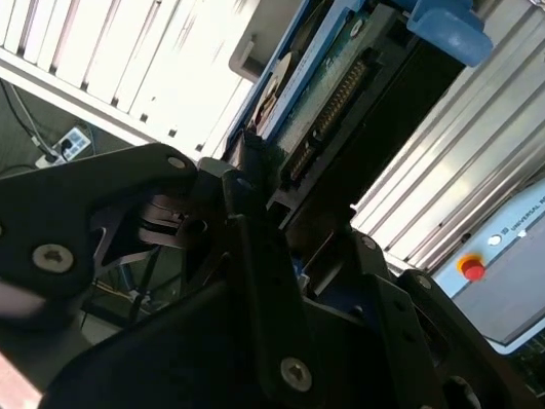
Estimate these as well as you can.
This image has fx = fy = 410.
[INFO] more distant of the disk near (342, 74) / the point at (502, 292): the point at (502, 292)
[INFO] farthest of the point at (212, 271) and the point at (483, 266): the point at (483, 266)
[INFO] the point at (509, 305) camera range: 25.4 in
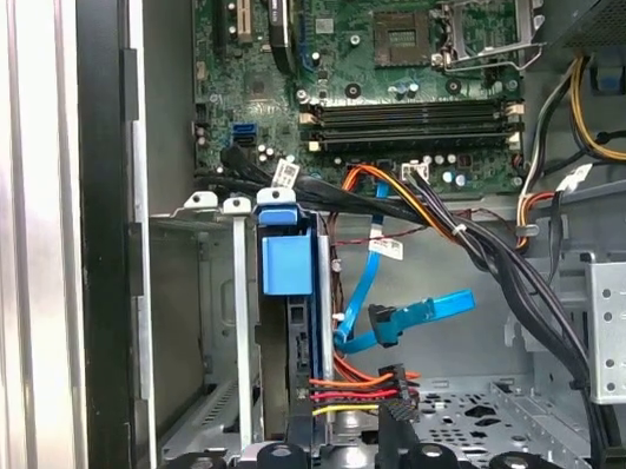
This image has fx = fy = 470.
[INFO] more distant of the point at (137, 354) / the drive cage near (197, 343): the drive cage near (197, 343)
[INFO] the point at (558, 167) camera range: 13.7 in
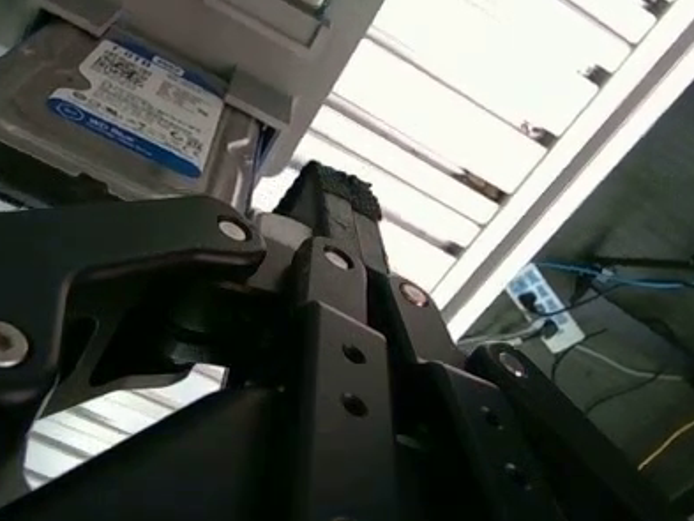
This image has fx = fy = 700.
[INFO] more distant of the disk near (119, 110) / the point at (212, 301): the disk near (119, 110)
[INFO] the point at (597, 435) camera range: 4.5 in
